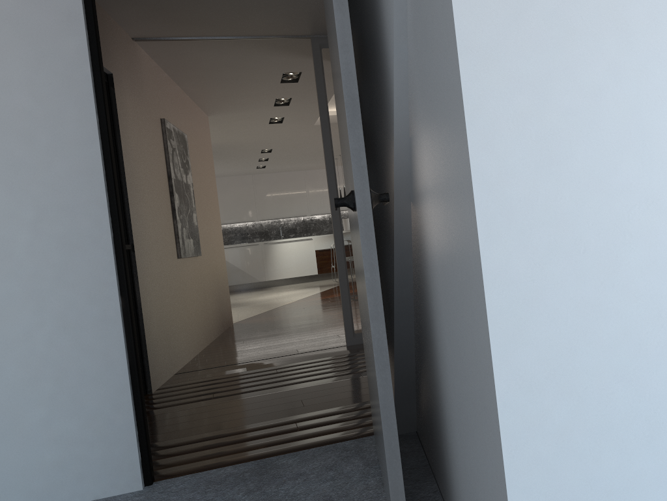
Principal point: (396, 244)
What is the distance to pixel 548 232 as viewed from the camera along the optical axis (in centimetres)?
98

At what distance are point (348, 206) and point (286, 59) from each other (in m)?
3.90

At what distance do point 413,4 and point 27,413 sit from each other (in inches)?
77.2

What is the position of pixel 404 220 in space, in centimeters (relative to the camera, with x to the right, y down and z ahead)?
(2, -8, 181)

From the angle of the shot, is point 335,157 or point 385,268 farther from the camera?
point 335,157

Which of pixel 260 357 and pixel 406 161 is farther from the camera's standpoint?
pixel 260 357

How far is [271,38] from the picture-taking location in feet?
14.8

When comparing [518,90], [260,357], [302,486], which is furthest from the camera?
[260,357]

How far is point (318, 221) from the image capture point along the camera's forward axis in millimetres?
13367

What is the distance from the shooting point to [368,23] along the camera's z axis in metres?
1.85

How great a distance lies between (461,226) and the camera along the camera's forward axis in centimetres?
109

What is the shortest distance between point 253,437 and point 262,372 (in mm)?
1376

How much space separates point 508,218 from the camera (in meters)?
0.97

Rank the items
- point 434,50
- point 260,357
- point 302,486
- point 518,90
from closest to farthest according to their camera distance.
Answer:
point 518,90 → point 434,50 → point 302,486 → point 260,357

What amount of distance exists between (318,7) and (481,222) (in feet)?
11.6

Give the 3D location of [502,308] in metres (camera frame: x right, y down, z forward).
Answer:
(0.18, 0.11, 0.97)

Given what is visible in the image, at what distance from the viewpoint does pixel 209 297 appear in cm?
577

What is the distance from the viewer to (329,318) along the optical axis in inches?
253

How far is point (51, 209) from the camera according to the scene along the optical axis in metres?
2.11

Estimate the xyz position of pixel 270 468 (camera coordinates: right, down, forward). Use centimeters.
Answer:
(-49, 88, 225)

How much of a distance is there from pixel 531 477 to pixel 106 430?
5.88 feet

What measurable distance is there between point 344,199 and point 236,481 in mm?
1253
